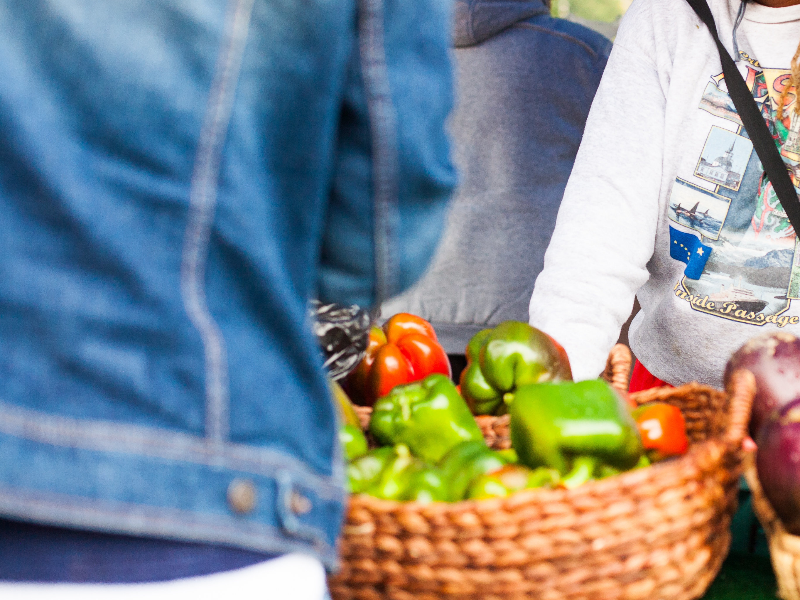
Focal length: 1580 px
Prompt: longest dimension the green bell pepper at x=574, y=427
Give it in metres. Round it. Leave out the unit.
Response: 0.1

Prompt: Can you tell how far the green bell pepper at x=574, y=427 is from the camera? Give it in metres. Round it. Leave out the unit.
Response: 1.3

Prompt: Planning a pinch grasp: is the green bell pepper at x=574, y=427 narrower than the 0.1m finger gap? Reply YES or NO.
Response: YES

